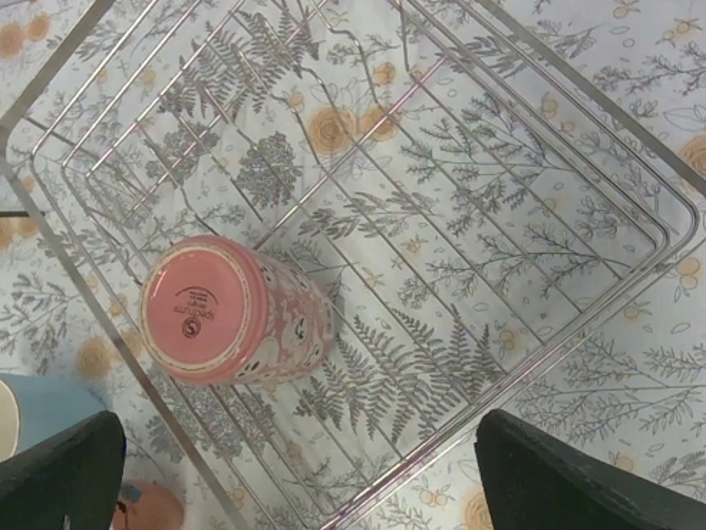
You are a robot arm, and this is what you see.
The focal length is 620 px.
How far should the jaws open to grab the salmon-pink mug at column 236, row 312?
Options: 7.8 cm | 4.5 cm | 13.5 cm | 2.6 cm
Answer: 7.8 cm
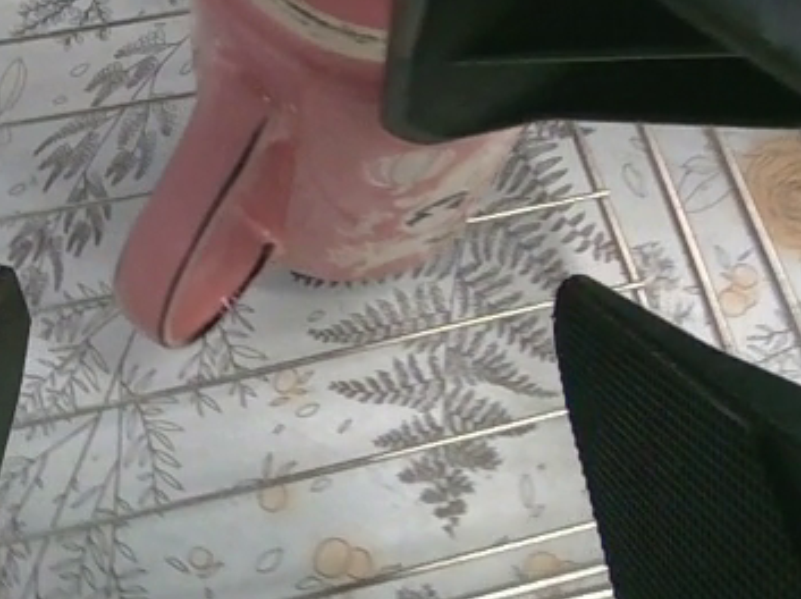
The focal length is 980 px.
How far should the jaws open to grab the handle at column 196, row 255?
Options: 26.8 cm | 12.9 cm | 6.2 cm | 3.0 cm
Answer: 3.0 cm
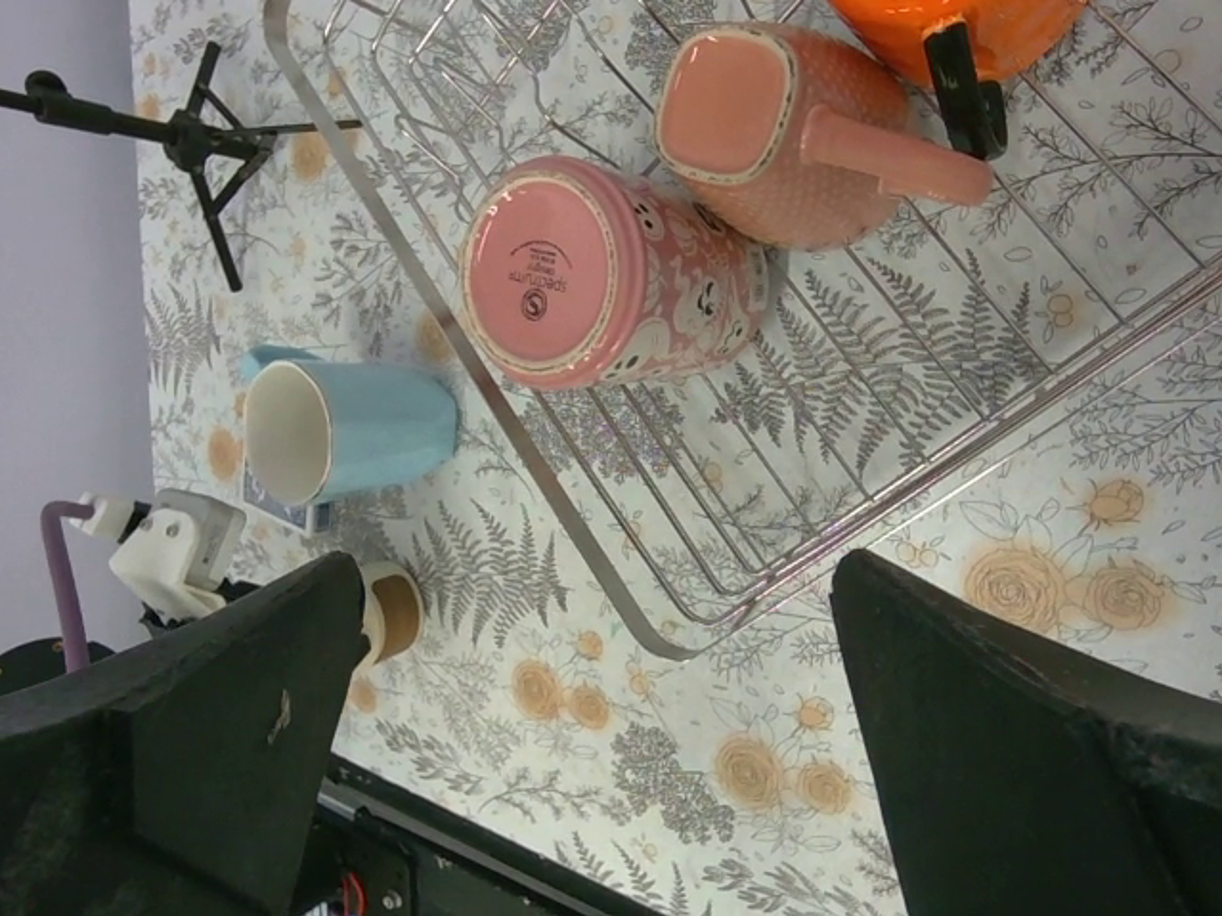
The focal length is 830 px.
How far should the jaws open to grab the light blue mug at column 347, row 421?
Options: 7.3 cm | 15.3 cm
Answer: 7.3 cm
